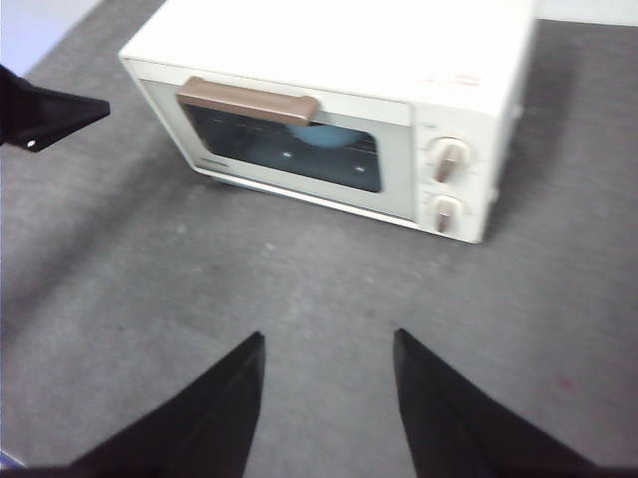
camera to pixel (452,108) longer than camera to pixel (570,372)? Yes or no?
No.

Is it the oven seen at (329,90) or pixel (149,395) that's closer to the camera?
The oven seen at (329,90).

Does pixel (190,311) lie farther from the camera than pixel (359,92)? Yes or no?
Yes.

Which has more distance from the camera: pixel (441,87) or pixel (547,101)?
Pixel (547,101).

